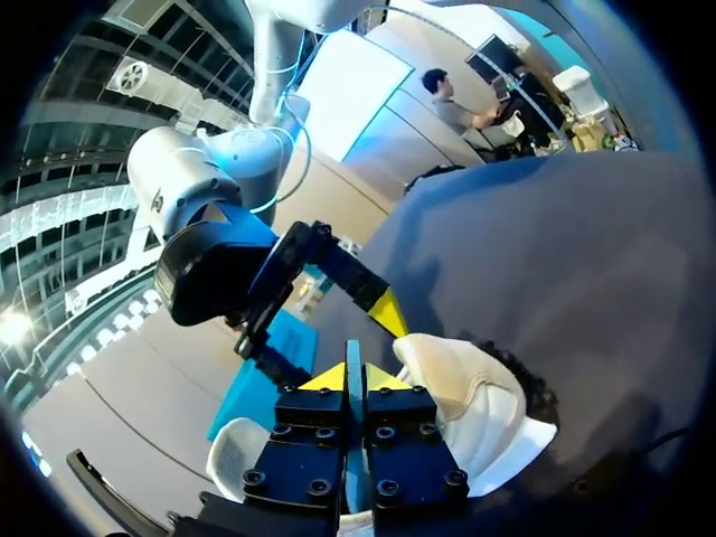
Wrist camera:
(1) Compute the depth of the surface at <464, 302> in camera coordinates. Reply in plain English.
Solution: It's roughly 264 mm from the lens.
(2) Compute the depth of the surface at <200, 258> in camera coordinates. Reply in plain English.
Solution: It's roughly 106 mm from the lens.
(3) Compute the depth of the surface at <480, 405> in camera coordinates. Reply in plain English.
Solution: It's roughly 87 mm from the lens.
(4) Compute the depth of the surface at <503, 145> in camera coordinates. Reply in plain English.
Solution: It's roughly 1473 mm from the lens.
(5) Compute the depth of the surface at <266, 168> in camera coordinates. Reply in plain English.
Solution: It's roughly 268 mm from the lens.
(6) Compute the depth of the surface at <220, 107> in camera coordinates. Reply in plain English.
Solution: It's roughly 3703 mm from the lens.
